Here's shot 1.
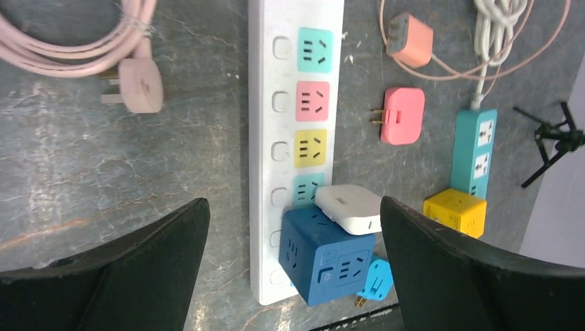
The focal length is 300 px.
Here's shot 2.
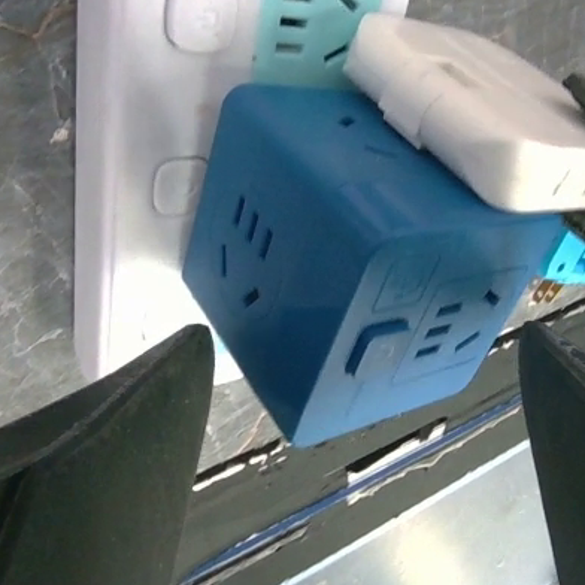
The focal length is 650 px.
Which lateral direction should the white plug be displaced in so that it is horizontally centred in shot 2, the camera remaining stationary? Left.
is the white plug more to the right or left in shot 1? Left.
